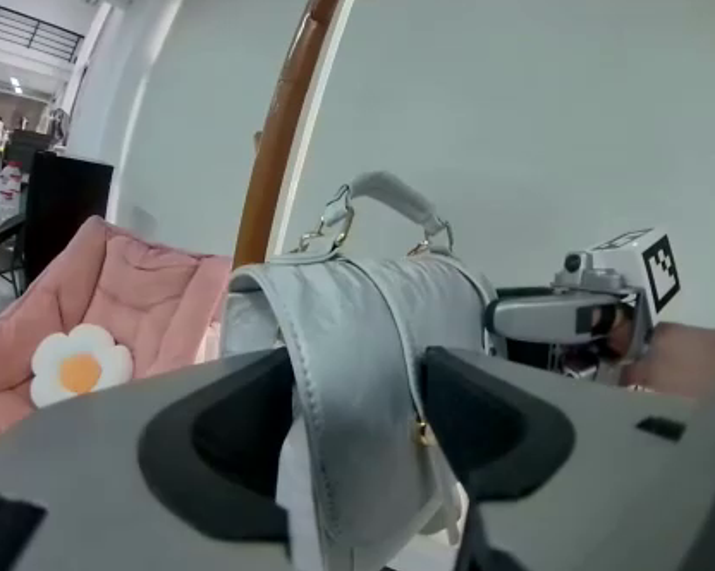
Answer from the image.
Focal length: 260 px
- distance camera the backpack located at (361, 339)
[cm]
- about 9.5 cm
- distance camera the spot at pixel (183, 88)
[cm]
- about 101.2 cm
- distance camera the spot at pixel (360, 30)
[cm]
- about 59.2 cm
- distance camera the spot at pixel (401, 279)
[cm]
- about 10.9 cm
